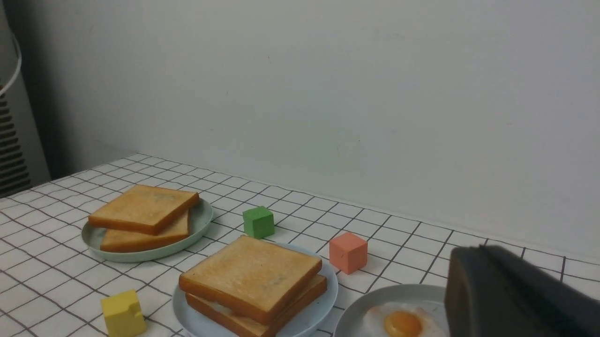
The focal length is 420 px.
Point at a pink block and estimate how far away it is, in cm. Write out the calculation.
Position in the image: (347, 245)
Edge pixels: (348, 232), (348, 274)
Size in the image = 274 − 232 = 42 px
True size ≈ 5.3 cm
Depth = focal length × true size ÷ size in the image = 420 × 5.3 ÷ 42 = 53.0 cm
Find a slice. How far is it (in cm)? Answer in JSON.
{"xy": [251, 277], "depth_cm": 46.2}
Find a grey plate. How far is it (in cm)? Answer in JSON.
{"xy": [422, 295], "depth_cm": 47.9}
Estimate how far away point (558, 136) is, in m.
0.524
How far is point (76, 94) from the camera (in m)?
1.062
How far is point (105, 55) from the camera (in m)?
0.949
